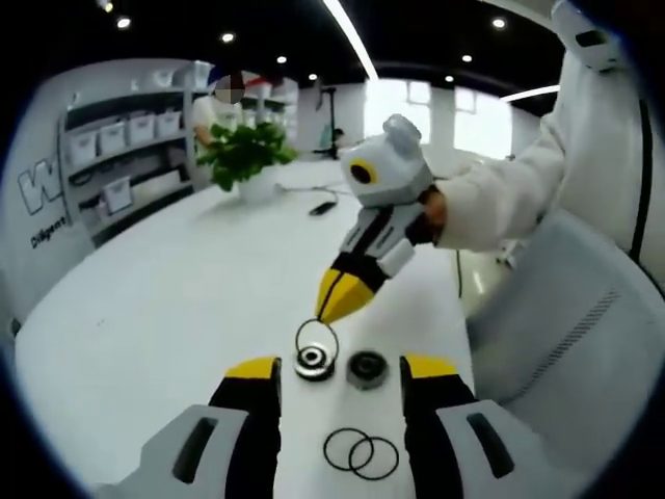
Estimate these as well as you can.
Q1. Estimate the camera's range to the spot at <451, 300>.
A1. ~29.6cm.

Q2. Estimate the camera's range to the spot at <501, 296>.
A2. ~22.4cm.

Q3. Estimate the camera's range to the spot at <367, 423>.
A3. ~15.9cm.

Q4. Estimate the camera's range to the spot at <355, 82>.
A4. ~407.2cm.

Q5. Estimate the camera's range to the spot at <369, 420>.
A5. ~16.2cm.

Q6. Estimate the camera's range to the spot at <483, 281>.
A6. ~141.8cm.

